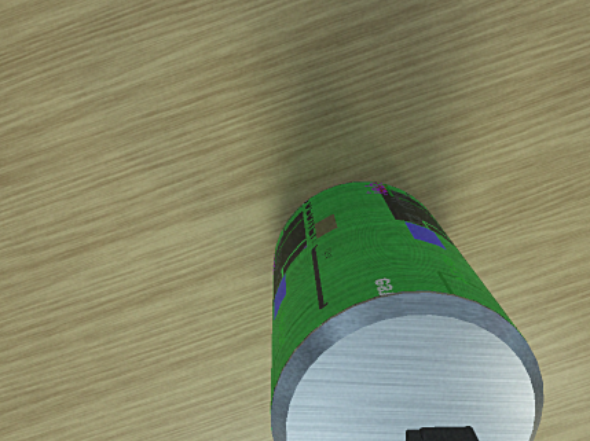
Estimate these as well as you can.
Operator: Please give distance of the can near (387, 349) from the surface at (3, 146). I need it in millimetres.
Robot: 175 mm
Operator: Kindly provide the distance between the surface at (112, 116) and the surface at (585, 175). I need it in millimetres.
Robot: 196 mm
Operator: What's the depth of the surface at (585, 175) in this frame? I need it in millimetres.
Robot: 247 mm
Operator: Is the surface at (66, 215) or the can near (387, 349) the nearer one?
Robot: the can near (387, 349)
Operator: Give me the range from the camera to the surface at (112, 116). I need it in millimetres.
Robot: 234 mm
